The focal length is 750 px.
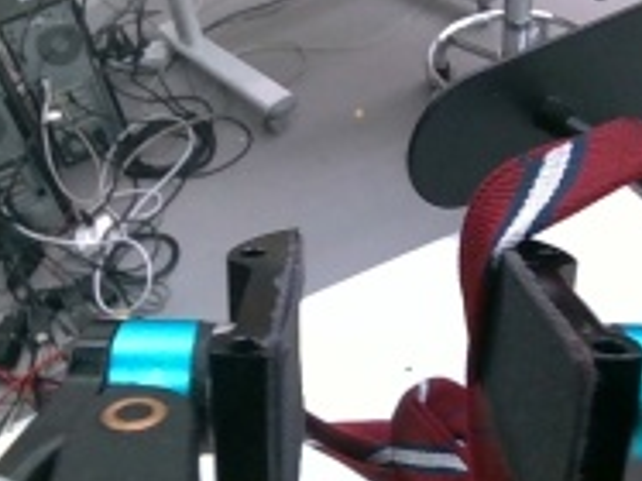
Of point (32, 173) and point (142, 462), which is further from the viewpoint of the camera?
point (32, 173)

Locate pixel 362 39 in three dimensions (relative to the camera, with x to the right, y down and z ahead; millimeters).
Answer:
(97, -476, 1781)

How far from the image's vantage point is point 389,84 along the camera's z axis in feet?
5.351

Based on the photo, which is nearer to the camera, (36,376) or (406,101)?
(36,376)

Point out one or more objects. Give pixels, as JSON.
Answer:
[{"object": "tie", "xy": [554, 218]}]

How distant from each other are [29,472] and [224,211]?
136.2 centimetres

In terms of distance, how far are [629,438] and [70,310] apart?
1.298m

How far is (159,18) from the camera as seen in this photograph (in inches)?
76.63

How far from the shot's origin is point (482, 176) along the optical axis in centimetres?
12.4

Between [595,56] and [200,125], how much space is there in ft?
4.997

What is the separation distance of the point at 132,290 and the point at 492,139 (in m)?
1.222

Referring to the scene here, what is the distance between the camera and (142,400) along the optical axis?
69 mm

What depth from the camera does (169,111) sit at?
1.677 metres

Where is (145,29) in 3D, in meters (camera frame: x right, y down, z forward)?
(-0.449, -0.541, 1.926)

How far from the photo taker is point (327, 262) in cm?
128.5

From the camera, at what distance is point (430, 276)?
14.51 inches

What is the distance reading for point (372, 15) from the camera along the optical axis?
1862mm

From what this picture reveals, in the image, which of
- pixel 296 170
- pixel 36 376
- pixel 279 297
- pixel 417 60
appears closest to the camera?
pixel 279 297
